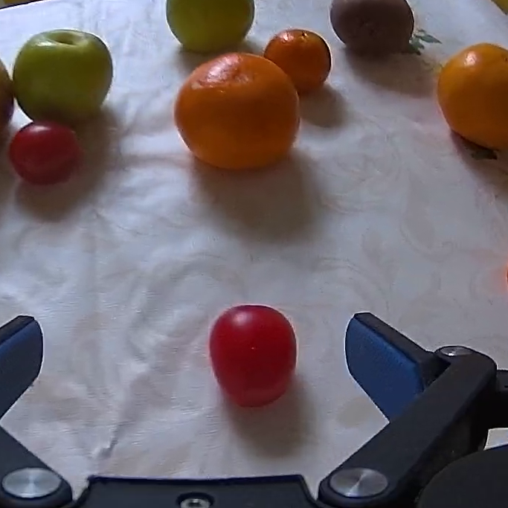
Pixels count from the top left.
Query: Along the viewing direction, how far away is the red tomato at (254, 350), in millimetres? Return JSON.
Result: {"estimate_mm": 169}
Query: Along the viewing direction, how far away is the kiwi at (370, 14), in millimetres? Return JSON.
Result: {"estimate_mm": 293}
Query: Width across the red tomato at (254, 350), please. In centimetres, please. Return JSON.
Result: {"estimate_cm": 2.8}
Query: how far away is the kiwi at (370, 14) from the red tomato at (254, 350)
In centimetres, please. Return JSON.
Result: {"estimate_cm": 21.2}
